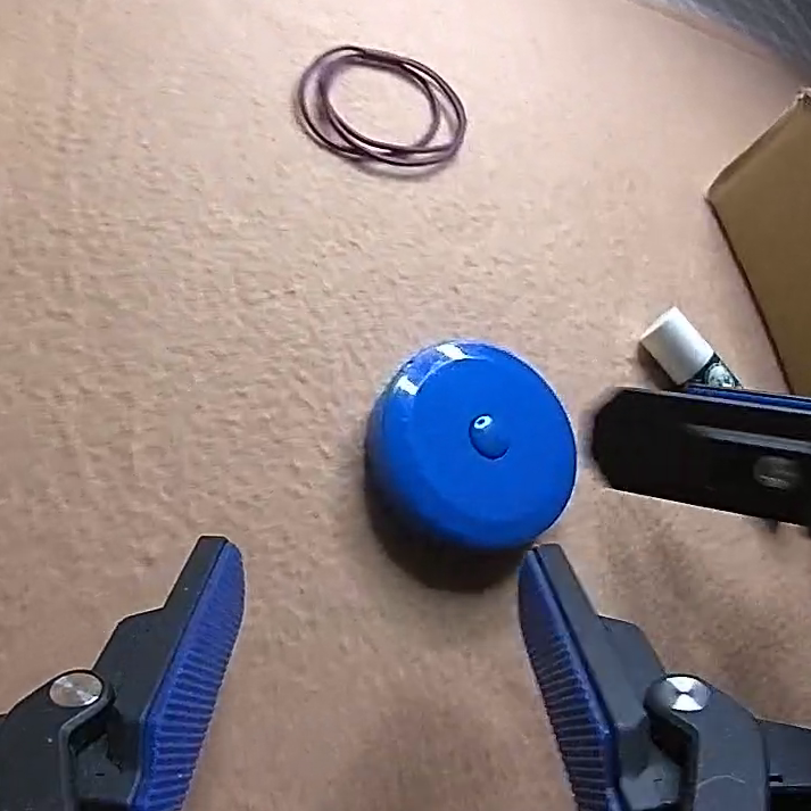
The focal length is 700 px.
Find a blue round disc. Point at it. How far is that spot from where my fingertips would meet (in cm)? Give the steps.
Where the fingertips would meet: pixel (380, 553), depth ≈ 13.1 cm
Blue round disc: pixel (469, 439), depth ≈ 15.3 cm
Forward = object depth − fingertip depth = 15.3 − 13.1 = 2.2 cm
Right of the fingertips ≈ 1.9 cm
Down from the fingertips ≈ -2.0 cm
Total distance = √(forward² + right² + down²) = √(2.2² + 1.9² + (-2.0)²) = 3.5 cm
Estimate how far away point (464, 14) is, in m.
0.25
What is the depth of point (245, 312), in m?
0.16
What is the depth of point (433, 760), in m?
0.13
